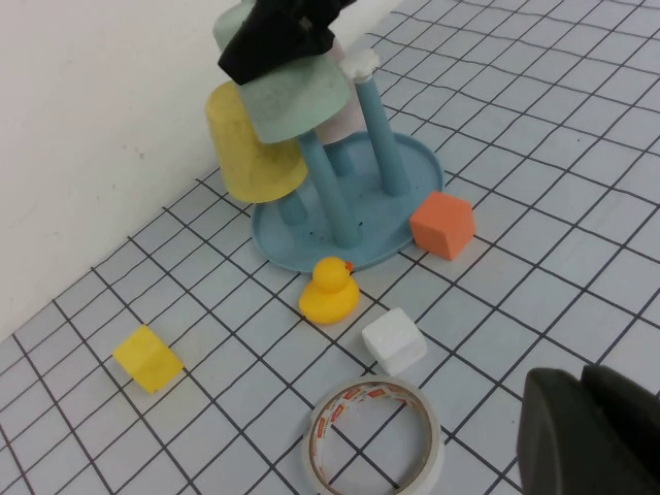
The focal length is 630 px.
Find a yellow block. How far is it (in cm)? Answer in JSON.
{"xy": [147, 360], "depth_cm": 49.3}
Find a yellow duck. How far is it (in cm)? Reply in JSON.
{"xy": [331, 296], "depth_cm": 49.1}
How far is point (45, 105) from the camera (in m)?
0.568
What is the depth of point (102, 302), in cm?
61.2
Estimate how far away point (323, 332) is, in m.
0.500
